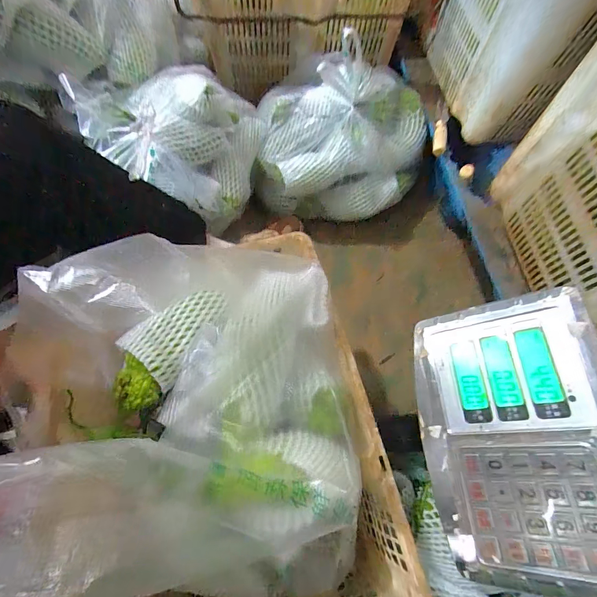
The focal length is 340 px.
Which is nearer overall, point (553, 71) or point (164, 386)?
point (164, 386)

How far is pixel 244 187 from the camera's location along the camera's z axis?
26.35 inches

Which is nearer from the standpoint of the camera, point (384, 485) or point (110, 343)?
point (384, 485)

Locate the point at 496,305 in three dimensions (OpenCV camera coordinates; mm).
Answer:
(202, 7, 347)

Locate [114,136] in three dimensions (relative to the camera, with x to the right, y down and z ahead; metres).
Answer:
(-0.300, -0.264, 0.555)

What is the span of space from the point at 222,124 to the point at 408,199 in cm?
41.4

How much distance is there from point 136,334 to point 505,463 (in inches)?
15.59

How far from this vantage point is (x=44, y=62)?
542mm

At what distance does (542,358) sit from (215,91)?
59.7cm

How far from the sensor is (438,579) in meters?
0.440

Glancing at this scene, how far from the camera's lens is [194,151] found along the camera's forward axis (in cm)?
59.3

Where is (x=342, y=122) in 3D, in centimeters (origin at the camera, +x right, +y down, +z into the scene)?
(8.6, -34.2, 66.3)

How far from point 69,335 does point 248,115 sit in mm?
510

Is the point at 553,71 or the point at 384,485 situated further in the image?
the point at 553,71

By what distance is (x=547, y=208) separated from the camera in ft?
1.668

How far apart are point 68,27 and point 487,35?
2.196 ft

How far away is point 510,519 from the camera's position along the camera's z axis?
29.2 centimetres

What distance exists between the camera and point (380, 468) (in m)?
0.385

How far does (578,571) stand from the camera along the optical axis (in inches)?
10.17

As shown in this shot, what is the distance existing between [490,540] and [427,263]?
1.781 ft

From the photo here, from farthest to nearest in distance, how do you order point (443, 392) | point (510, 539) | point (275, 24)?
point (275, 24), point (443, 392), point (510, 539)

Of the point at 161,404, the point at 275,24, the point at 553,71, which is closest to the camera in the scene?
the point at 161,404

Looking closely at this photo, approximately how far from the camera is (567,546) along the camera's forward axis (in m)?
0.265
